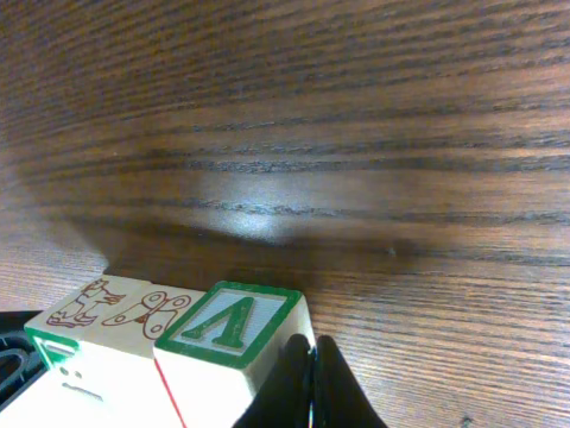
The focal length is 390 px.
Looking through the camera, the point at <26, 378> is about 5.5 in away.
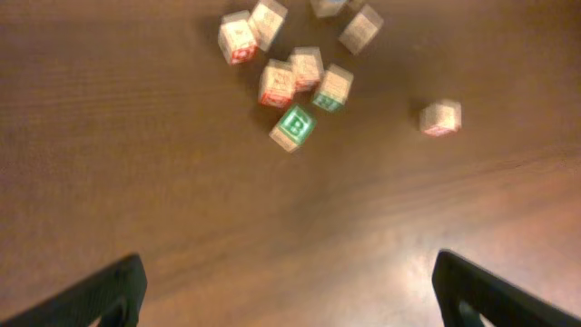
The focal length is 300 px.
Looking through the camera, the point at <132, 302> is about 3.4 in away.
